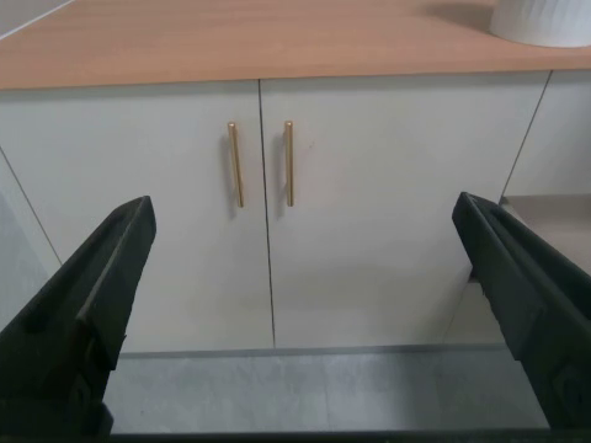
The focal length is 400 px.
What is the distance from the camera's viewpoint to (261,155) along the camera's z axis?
22.74 inches

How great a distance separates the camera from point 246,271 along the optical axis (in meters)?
0.74

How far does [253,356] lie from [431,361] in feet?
1.47

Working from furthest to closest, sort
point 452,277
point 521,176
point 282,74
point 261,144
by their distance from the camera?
point 452,277 > point 521,176 > point 261,144 > point 282,74

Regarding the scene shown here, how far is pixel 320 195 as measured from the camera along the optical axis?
63.4 cm

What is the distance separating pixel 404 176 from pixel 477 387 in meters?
0.64

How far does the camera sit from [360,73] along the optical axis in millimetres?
500

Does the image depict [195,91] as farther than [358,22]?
No

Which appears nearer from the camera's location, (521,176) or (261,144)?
(261,144)

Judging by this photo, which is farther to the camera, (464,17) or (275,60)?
(464,17)

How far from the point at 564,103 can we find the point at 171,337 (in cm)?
80.8

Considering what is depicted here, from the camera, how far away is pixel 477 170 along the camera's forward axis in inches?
24.58

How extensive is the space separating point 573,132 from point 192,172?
0.55m

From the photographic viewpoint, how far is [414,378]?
99.4 cm

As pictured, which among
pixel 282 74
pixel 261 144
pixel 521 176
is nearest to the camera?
pixel 282 74

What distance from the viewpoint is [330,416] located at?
933 mm

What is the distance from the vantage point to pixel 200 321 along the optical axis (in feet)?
2.73

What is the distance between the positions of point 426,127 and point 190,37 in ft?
1.21

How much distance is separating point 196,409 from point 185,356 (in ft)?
0.45

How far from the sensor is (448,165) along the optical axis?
2.011 ft

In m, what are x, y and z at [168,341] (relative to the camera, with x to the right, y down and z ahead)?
(-0.279, 0.262, 0.870)

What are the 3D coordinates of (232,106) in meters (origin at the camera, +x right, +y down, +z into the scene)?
(-0.083, -0.149, 0.524)

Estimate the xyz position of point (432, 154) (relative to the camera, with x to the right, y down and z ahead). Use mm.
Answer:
(197, -97, 597)
